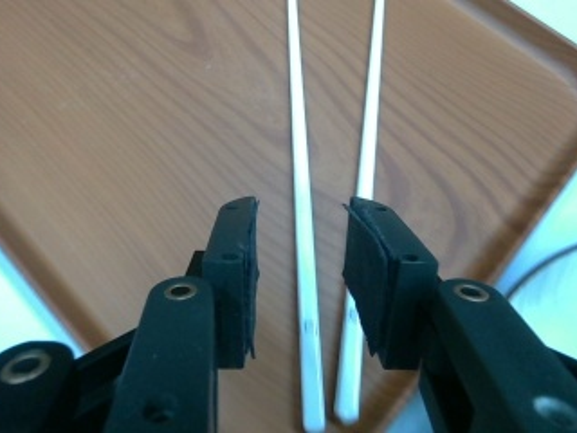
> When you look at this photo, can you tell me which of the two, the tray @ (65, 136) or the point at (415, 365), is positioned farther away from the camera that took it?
the tray @ (65, 136)
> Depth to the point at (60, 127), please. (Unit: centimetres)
16.4 cm
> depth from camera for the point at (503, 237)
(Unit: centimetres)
17.2 cm
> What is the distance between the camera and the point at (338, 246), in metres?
0.161 m
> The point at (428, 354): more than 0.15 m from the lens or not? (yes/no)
no
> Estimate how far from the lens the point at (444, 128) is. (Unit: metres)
0.191 m
